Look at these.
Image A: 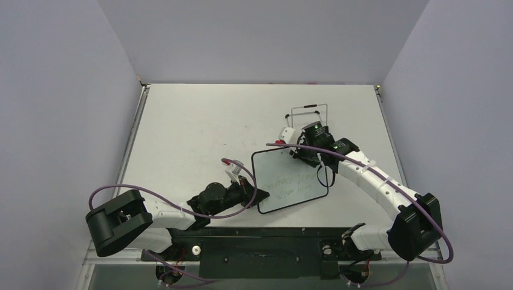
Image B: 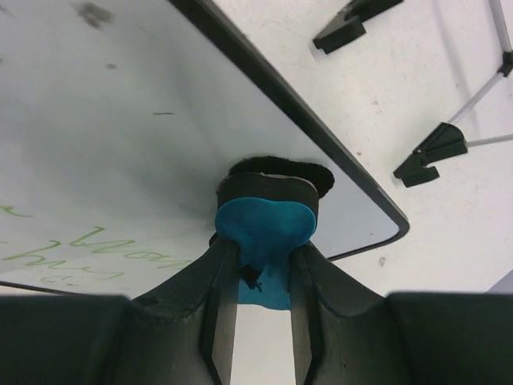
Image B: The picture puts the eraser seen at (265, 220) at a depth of 11.8cm.
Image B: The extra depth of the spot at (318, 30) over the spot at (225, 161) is 13.9cm.
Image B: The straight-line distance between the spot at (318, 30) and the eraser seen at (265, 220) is 19.6cm.
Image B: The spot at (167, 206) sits 14.4cm from the camera.
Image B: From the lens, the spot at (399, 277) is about 38.9cm away.
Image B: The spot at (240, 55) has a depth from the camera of 8.3cm.
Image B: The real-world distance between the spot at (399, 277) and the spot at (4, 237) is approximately 36.8cm.
